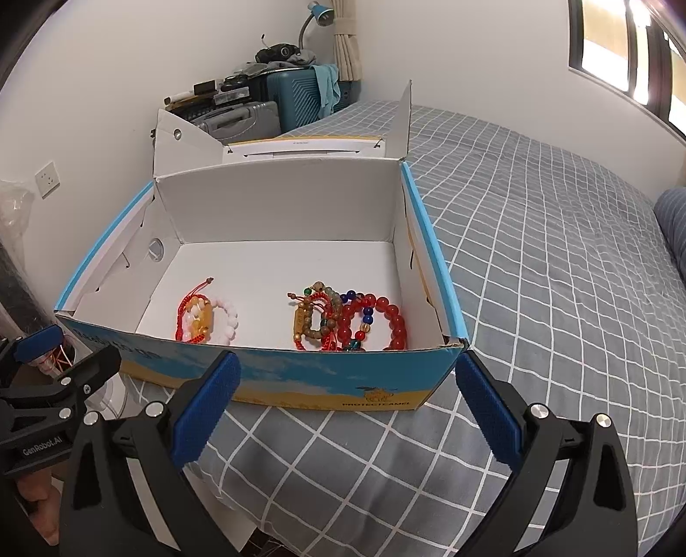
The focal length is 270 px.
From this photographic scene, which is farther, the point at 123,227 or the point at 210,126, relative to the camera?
the point at 210,126

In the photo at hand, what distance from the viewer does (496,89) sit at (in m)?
0.770

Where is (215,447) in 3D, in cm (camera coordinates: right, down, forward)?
(-11.4, 14.9, 18.2)

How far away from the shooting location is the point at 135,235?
0.262 m

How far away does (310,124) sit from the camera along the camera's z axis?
93.6 cm

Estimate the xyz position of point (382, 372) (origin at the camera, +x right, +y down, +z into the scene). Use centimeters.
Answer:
(2.2, 5.2, 14.1)

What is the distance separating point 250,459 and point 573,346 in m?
0.360

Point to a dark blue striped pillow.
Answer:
[677, 232]

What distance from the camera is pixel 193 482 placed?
163 mm

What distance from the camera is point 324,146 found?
49.1 centimetres

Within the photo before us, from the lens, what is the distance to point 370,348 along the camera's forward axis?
249 millimetres

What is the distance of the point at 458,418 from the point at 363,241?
25.2 cm

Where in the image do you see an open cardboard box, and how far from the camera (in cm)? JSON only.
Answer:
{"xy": [300, 379], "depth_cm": 15.3}

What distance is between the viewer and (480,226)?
405mm

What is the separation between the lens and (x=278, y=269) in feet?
1.071

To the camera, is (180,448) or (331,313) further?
(331,313)

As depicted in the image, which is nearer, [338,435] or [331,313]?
[338,435]

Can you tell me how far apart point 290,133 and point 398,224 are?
76.0cm

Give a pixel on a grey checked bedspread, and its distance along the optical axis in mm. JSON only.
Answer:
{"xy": [539, 280], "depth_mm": 308}

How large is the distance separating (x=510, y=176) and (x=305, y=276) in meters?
0.664
